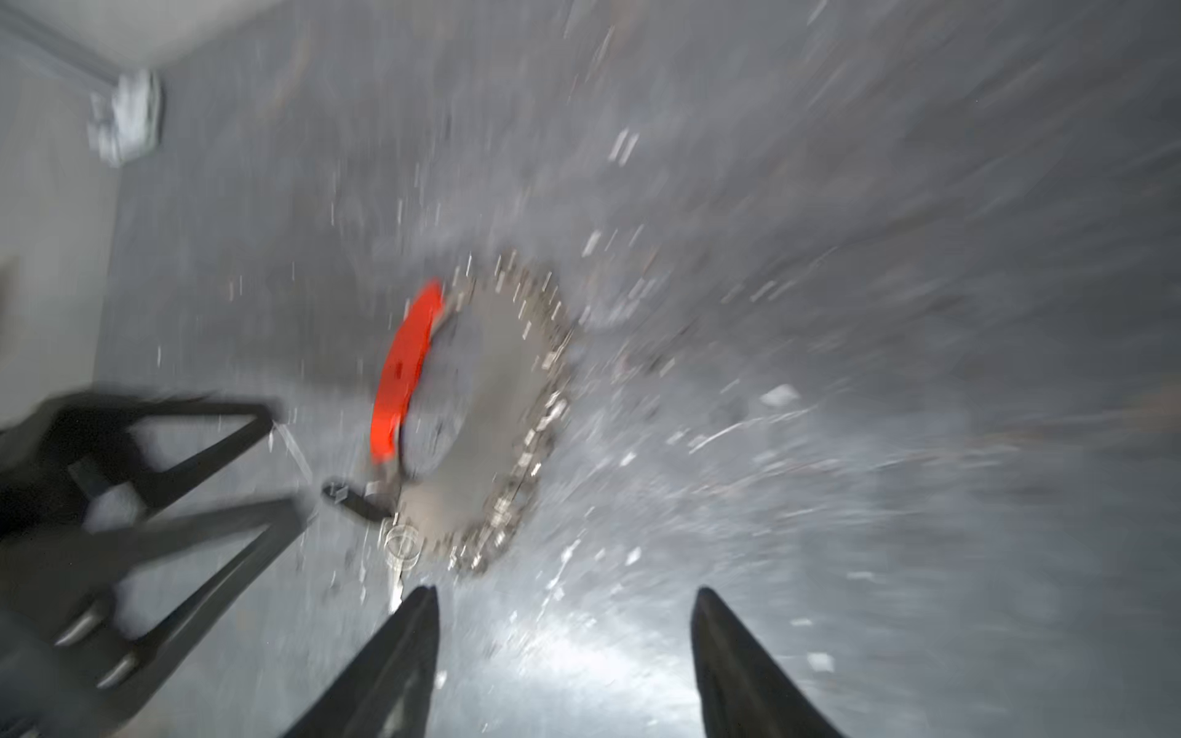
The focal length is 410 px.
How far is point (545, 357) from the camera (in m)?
0.24
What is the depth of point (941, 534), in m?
0.16
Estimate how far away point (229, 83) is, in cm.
40.3
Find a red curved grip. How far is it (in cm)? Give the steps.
Position in the image: (412, 339)
Edge pixels: (374, 460), (431, 281)
Span in the image = √((431 - 374)² + (460 - 281)²) = 188 px
Real span ≈ 12.0 cm
Distance from the camera = focal length · real span / span in the image = 410 · 12.0 / 188 = 26.2 cm
